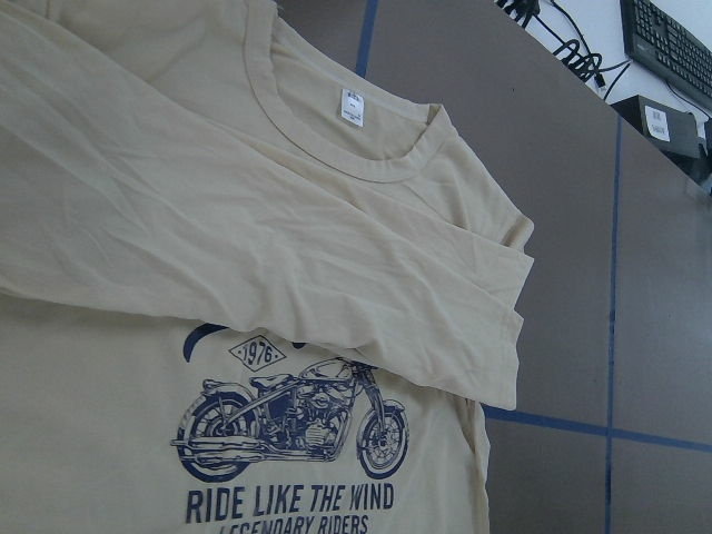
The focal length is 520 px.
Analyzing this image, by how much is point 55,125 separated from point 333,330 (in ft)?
0.655

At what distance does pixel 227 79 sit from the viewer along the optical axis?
13.07 inches

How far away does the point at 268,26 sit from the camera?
35.2 centimetres

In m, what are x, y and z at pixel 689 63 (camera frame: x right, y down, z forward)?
(0.707, -0.438, 1.092)

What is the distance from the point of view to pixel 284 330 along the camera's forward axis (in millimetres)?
328

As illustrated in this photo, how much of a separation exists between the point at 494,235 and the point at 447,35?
18.9 centimetres

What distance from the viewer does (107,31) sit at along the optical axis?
11.41 inches

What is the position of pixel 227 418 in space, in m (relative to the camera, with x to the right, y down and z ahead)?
(-0.076, 0.088, 0.305)

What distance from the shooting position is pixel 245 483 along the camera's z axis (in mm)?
305

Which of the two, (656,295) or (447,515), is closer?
(447,515)

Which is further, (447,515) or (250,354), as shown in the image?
(447,515)

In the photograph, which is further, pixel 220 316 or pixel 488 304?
pixel 488 304

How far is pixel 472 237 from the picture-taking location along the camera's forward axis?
1.473 ft

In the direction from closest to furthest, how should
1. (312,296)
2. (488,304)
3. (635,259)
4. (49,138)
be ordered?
(49,138) < (312,296) < (488,304) < (635,259)

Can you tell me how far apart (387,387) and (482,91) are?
30.0 centimetres

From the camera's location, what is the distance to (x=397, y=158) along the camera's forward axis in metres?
0.418

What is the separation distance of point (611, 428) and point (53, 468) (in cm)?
54.7

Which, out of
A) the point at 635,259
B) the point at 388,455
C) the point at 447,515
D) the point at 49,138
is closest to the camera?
the point at 49,138

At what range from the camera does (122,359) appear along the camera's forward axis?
273 mm

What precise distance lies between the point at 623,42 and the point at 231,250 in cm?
94.2

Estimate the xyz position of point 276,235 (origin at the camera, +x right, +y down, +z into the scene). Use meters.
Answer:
(-0.052, -0.022, 0.334)

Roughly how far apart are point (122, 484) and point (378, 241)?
0.226 meters

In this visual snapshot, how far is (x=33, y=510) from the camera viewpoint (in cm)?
24.1
